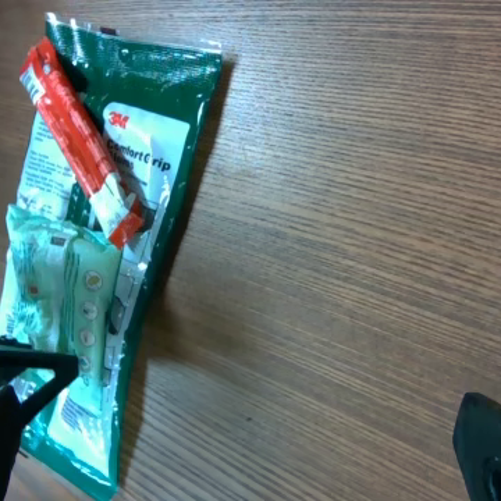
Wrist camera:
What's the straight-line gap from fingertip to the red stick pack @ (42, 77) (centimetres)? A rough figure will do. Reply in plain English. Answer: It measures 27 cm.
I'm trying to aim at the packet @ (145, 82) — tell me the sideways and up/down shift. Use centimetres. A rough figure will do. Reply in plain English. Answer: Go 6 cm left and 5 cm up.
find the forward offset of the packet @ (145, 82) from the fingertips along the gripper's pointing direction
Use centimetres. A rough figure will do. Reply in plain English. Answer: Still 21 cm.
